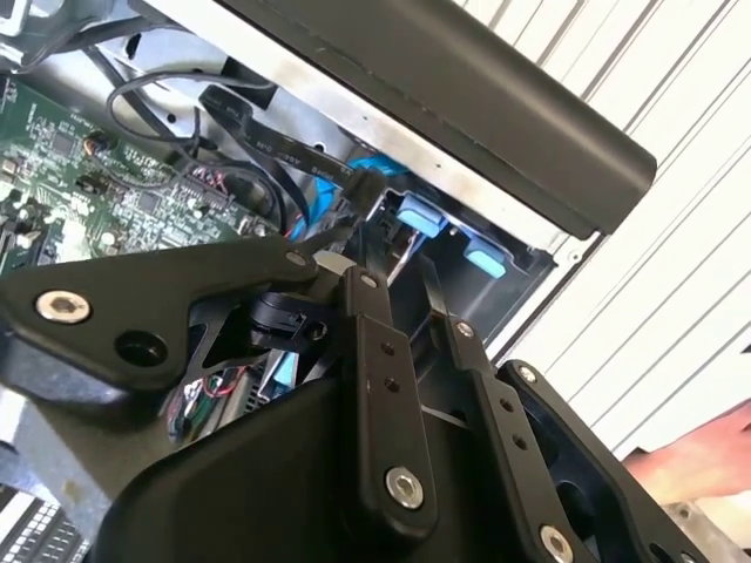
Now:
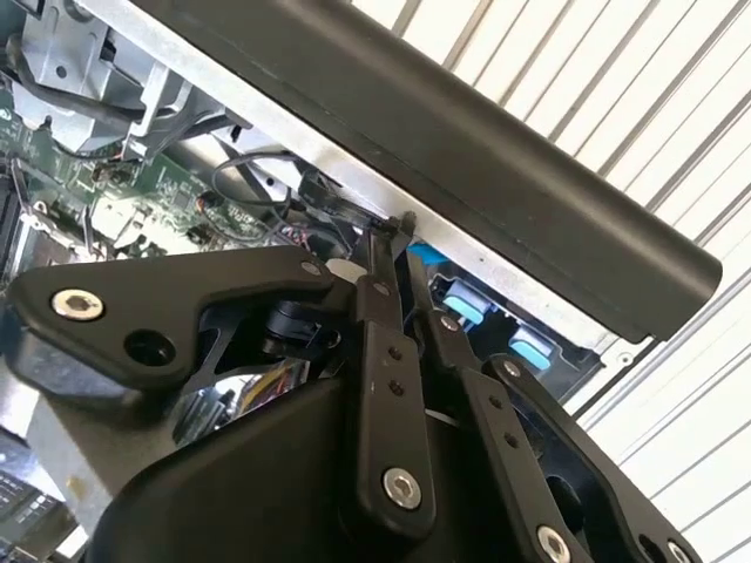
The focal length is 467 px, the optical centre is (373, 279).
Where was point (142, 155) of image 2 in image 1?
[17, 64]
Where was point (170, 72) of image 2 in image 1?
out of view
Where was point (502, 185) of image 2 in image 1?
[458, 83]
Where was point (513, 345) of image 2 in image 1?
[469, 256]
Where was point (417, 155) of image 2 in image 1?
[366, 51]
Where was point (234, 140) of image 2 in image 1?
[130, 56]
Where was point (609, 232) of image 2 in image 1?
[561, 129]
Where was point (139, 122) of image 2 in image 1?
[7, 16]
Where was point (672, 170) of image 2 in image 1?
[581, 90]
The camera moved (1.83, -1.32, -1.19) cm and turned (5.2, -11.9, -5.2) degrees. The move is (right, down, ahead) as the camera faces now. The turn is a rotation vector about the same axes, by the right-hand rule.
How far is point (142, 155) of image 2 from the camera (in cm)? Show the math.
Same point in image 1: (17, 64)
Lens distortion: small
With the camera's turn undone = (17, 64) rotated by (-5.2, 11.9, 5.2) degrees = (175, 112)
Shift in y = 112 - 155 = -43 px
Pixels from centre = 112 - 279 = -167 px
Depth = (focal length × move down - pixels from centre × move ahead) / shift = (467 × (-1.32) - (-167) × (-1.19)) / (-43) = (-616.44 - 198.73) / (-43) = -815.17 / (-43) = 19.0 cm
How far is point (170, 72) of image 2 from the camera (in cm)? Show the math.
Same point in image 1: out of view, so can't triangulate
Depth ≈ 16.9 cm
